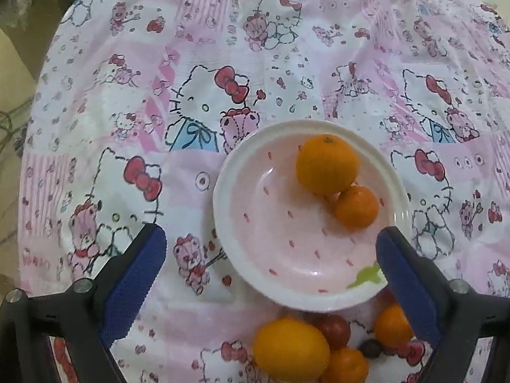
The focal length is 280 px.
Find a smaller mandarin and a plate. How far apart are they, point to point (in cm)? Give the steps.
Smaller mandarin: pixel (356, 206), depth ≈ 25.2 cm
Plate: pixel (232, 223), depth ≈ 24.1 cm
Gap in the image plane ≈ 11.6 cm
Depth gap = 25.2 - 24.1 = 1.1 cm
Straight-line distance = sqrt(gap in the image plane^2 + depth gap^2) = sqrt(11.6^2 + 1.1^2) = 11.7 cm
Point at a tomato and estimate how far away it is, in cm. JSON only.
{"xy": [334, 329], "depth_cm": 19.9}
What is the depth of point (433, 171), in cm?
29.8
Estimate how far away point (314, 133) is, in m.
0.30
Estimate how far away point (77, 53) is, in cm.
29.0
